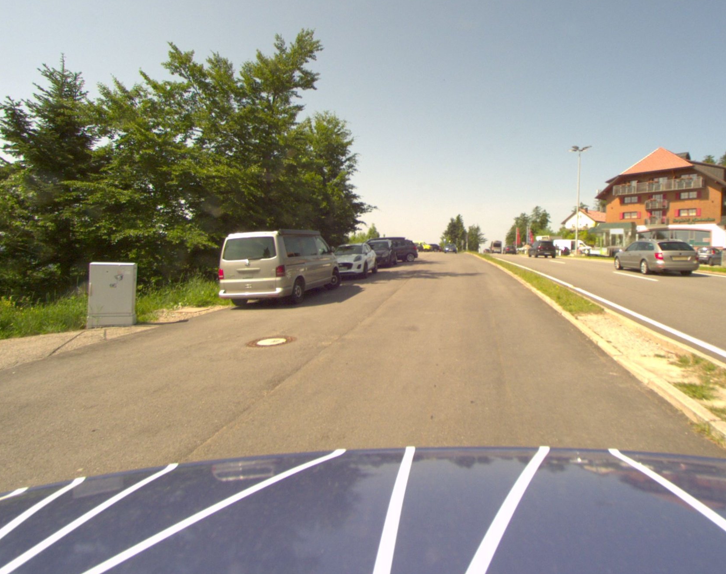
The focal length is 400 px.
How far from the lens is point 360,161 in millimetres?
23832

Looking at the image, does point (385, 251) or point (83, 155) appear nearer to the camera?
point (83, 155)

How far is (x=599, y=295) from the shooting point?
10.2 metres

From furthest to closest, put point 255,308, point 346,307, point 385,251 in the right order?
point 385,251, point 255,308, point 346,307

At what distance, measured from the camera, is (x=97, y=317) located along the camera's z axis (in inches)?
350

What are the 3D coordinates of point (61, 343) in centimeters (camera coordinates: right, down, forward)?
(-559, 100, 839)

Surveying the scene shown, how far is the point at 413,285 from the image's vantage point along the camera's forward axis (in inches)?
566

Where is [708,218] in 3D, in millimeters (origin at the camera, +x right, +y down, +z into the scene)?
(55265, -10741, 56128)

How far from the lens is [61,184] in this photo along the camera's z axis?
14.8 meters

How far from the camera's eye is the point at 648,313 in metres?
7.77

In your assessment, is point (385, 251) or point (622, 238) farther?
point (622, 238)

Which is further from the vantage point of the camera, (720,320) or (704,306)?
(704,306)

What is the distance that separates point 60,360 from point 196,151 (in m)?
8.73

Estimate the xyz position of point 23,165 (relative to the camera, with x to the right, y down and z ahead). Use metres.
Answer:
(-10.72, -3.96, 13.84)

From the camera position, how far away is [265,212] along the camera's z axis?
50.9ft

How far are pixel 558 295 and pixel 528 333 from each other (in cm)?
416

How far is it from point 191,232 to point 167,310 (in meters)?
3.20

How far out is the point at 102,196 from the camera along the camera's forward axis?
12896 mm

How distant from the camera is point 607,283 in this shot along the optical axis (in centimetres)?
1299

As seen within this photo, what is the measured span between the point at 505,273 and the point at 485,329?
11228 mm

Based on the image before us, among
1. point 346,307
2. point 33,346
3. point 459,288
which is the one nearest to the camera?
point 33,346

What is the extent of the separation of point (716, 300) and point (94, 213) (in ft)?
67.8

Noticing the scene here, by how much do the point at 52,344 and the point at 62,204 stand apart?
22.5ft
